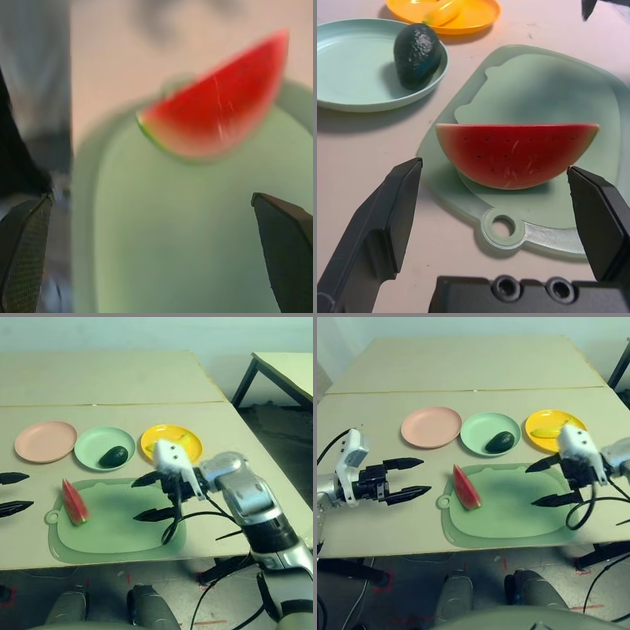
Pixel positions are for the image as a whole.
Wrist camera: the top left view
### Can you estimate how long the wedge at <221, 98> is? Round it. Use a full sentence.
Tip to tip, the wedge at <221, 98> measures about 11 cm.

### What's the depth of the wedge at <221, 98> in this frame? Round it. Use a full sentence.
The distance between the lens and the wedge at <221, 98> is 25 cm.

